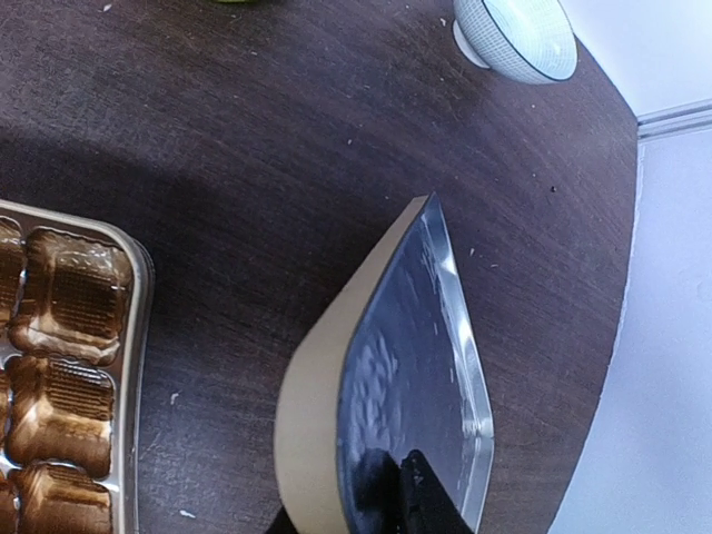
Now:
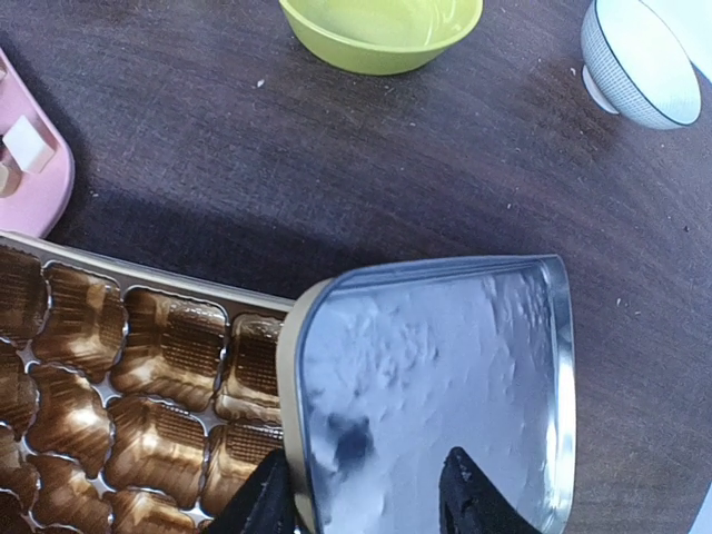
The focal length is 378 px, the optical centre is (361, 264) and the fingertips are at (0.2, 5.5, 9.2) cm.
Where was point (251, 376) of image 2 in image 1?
[65, 312]
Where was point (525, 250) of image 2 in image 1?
[364, 188]
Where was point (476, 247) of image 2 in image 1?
[309, 181]
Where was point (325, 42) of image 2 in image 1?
out of view
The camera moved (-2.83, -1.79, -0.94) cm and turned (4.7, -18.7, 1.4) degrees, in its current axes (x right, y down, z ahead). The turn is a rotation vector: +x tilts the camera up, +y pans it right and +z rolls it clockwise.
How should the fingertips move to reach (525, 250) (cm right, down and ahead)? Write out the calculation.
Same point in image 1: (364, 188)
Lens distortion: too large to triangulate
Estimated depth ≈ 20.6 cm
Right of the camera ≈ 9.6 cm
Down from the camera ≈ -0.8 cm
From the fingertips = (right, down, depth) - fingertips = (9.6, -0.8, 20.6) - (0.2, 5.5, 9.2) = (9.4, -6.3, 11.4) cm
Would closing now pinch that exact spot? no
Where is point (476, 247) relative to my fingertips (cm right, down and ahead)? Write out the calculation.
Same point in image 1: (309, 181)
Lens distortion: too large to triangulate
Estimated depth ≈ 20.1 cm
Right of the camera ≈ 6.3 cm
Down from the camera ≈ -0.9 cm
From the fingertips = (right, down, depth) - fingertips = (6.3, -0.9, 20.1) - (0.2, 5.5, 9.2) = (6.1, -6.4, 10.9) cm
Would closing now pinch that exact spot? no
